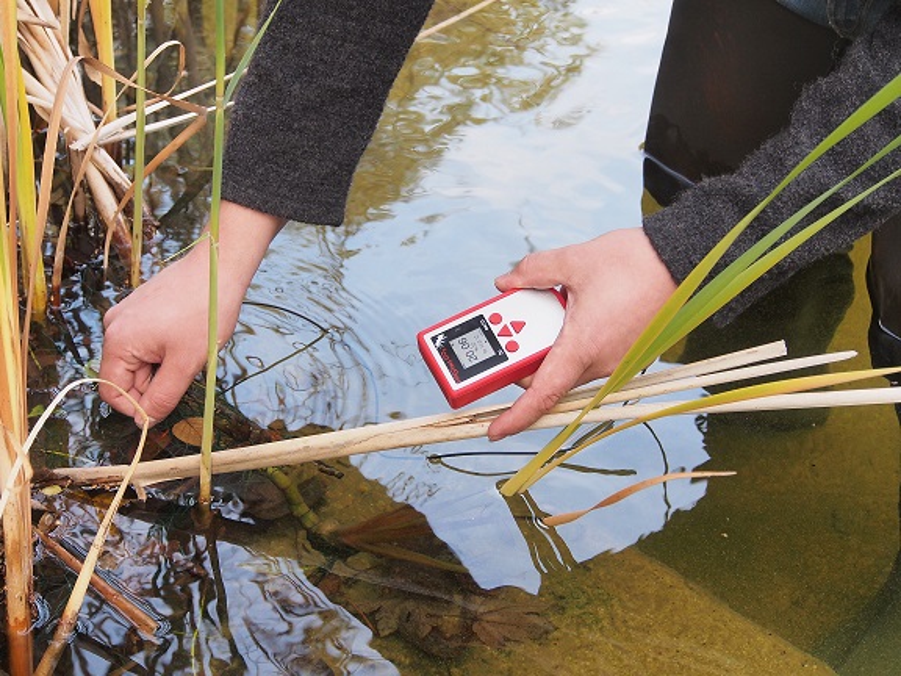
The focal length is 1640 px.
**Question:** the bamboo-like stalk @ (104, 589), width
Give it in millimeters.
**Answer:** 10 millimeters, roughly.

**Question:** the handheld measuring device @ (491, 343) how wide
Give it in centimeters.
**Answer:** Best guess: 6.2 centimeters.

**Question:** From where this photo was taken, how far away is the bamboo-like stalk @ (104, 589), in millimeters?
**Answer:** The bamboo-like stalk @ (104, 589) sits about 1162 millimeters away.

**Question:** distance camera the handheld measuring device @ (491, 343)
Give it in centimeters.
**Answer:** 118.5 centimeters, roughly.

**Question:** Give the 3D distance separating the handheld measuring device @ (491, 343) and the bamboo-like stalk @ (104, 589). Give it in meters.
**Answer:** The distance is about 0.327 meters.

